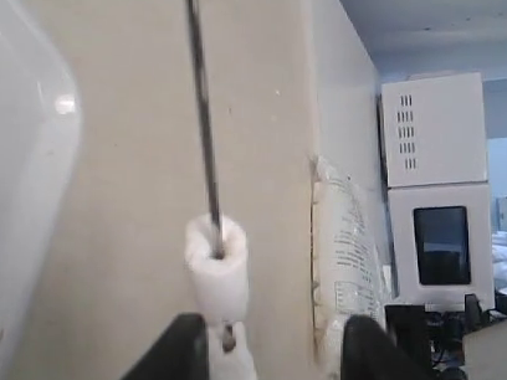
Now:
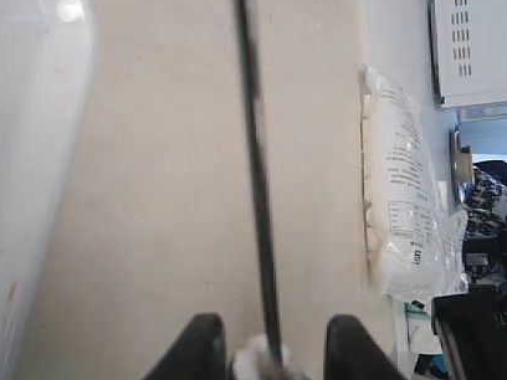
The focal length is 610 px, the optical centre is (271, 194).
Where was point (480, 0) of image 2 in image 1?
[423, 102]
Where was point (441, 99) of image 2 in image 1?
[388, 189]
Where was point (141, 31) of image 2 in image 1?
[119, 121]
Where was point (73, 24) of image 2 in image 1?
[66, 116]
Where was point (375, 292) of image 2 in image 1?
[321, 371]
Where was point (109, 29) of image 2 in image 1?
[93, 119]
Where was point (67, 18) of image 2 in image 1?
[62, 111]
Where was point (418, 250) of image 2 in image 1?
hidden
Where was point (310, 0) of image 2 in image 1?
[267, 97]
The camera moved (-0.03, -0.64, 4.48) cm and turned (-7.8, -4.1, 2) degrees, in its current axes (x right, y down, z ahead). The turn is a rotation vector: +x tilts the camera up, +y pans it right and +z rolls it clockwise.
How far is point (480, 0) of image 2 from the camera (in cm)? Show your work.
In image 1: (423, 102)
Lens distortion: small
With the camera's turn undone = (423, 102) rotated by (7.8, 4.1, -2) degrees = (471, 5)
Disparity in x = 471 - 480 = -9 px, too small to triangulate
Estimated depth: about 140.1 cm
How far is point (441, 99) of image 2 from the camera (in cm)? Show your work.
In image 1: (388, 189)
Lens distortion: small
With the camera's turn undone = (388, 189) rotated by (7.8, 4.1, -2) degrees = (434, 100)
Disparity in x = 434 - 441 = -7 px, too small to triangulate
Estimated depth: about 143.2 cm
